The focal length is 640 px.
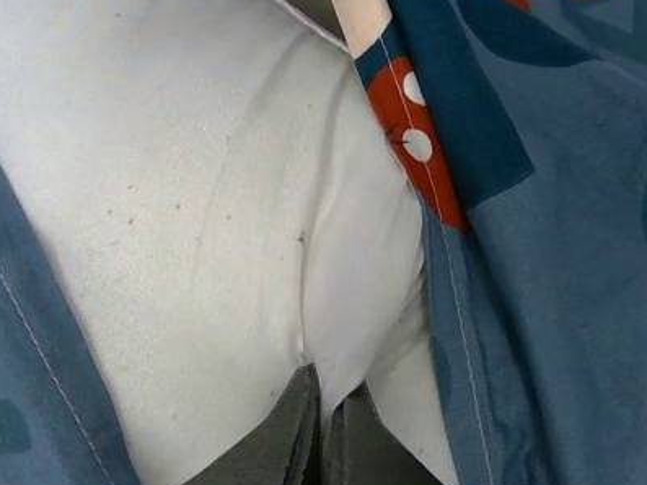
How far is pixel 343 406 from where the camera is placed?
11.3 centimetres

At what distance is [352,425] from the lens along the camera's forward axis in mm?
102

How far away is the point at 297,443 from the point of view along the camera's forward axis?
95mm

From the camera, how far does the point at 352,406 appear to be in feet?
0.37

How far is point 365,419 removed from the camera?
4.14 inches
